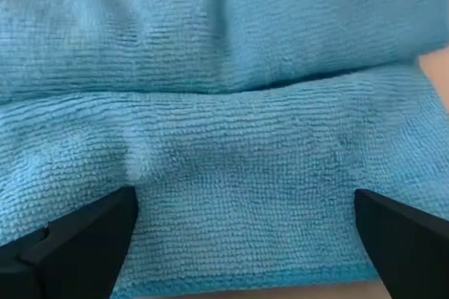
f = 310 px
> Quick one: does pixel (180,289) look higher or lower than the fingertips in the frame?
lower
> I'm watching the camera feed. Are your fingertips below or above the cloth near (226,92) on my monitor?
below
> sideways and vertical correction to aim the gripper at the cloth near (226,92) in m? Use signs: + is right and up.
[-0.007, +0.035]
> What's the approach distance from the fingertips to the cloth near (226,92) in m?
0.020
